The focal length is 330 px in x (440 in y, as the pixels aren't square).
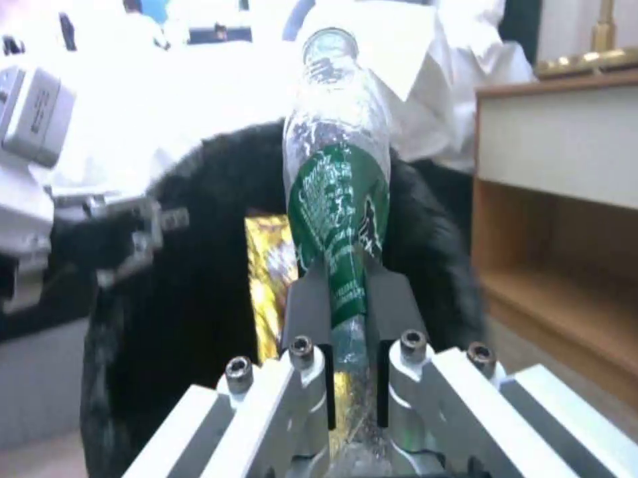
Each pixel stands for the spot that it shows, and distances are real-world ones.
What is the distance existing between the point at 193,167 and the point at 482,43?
2.850 feet

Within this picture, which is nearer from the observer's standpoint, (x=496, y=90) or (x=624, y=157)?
(x=624, y=157)

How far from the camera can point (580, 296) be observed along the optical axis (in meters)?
0.757

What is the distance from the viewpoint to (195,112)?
606 mm

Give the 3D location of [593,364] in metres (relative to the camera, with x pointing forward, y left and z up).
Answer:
(0.641, -0.536, -0.184)

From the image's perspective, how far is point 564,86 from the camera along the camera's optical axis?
0.594 metres

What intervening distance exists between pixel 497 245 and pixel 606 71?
0.383 metres

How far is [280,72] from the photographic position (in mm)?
663

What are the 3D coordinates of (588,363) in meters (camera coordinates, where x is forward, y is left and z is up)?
(0.649, -0.533, -0.185)

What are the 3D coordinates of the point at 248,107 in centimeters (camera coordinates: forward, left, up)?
(63.9, 13.6, 19.2)

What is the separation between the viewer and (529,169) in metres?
0.689

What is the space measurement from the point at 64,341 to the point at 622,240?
123.8 cm

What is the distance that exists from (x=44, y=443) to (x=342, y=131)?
840 millimetres

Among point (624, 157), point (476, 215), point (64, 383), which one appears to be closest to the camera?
point (624, 157)

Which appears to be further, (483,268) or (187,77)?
(483,268)

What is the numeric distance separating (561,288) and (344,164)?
0.890 metres

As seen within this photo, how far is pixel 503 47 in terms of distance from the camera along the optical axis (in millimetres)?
907

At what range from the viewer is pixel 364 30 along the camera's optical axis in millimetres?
721

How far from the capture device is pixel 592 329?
2.182ft

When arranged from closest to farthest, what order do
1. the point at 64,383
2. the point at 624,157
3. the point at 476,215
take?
1. the point at 624,157
2. the point at 64,383
3. the point at 476,215

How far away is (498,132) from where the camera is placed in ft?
2.427

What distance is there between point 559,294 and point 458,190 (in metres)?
0.303

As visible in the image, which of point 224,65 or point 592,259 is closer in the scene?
point 224,65
